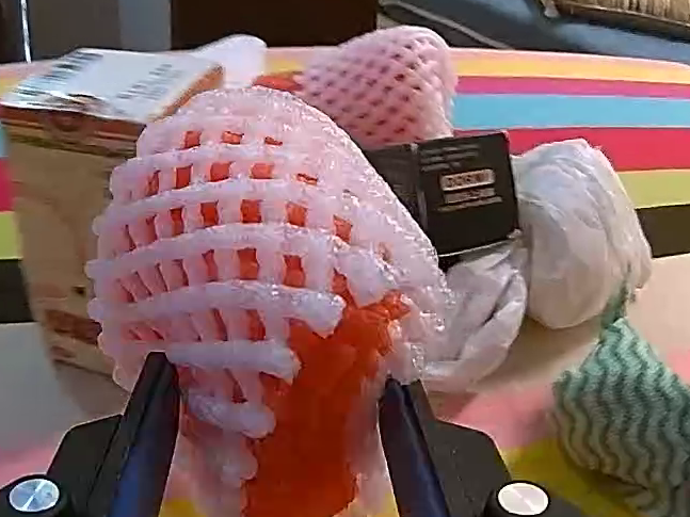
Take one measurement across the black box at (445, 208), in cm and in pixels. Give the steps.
Actual size ≈ 4.3 cm
Edges: (435, 139), (453, 263)
Apparent size = sqrt((453 - 435)^2 + (263 - 139)^2) = 125 px
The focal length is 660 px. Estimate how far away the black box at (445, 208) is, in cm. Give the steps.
Distance from the camera = focal length * actual size / apparent size = 660 * 4.3 / 125 = 22.7 cm
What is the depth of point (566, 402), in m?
0.176
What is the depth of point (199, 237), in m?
0.112
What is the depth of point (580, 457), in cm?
17.5
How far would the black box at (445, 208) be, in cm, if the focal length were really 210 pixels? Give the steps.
Distance from the camera = focal length * actual size / apparent size = 210 * 4.3 / 125 = 7.2 cm
